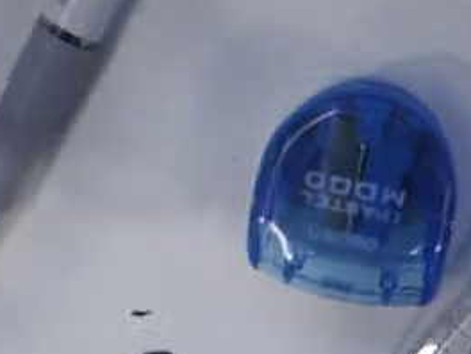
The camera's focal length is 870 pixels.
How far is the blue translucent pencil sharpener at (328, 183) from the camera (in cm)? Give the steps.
Real size ≈ 3.5 cm
Edge pixels: (259, 170), (454, 209)
Apparent size = sqrt((454 - 259)^2 + (209 - 170)^2) = 199 px
Distance from the camera = focal length * real size / apparent size = 870 * 3.5 / 199 = 15.3 cm
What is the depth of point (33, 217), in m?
0.18
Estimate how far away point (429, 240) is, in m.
0.15
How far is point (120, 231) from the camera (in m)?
0.18
